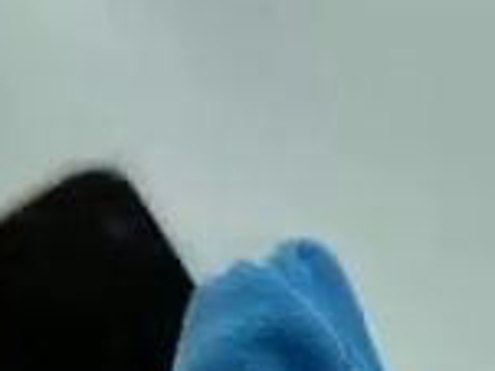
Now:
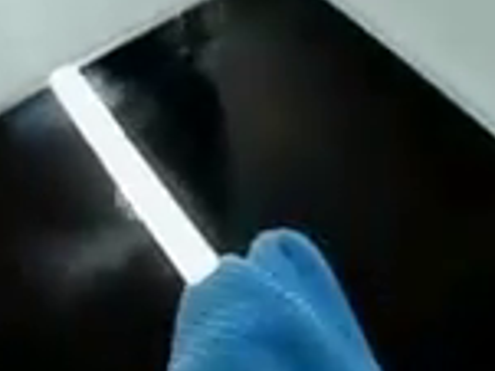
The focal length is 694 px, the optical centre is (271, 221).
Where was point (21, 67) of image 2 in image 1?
out of view
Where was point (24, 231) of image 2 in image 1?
out of view
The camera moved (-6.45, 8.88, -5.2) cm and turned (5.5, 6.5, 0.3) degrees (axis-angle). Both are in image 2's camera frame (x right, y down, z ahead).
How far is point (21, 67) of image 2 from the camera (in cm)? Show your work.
Match in image 1: out of view, so can't triangulate
Estimated depth ≈ 22.1 cm
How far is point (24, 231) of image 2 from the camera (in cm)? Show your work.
Match in image 1: out of view, so can't triangulate
Estimated depth ≈ 17.9 cm
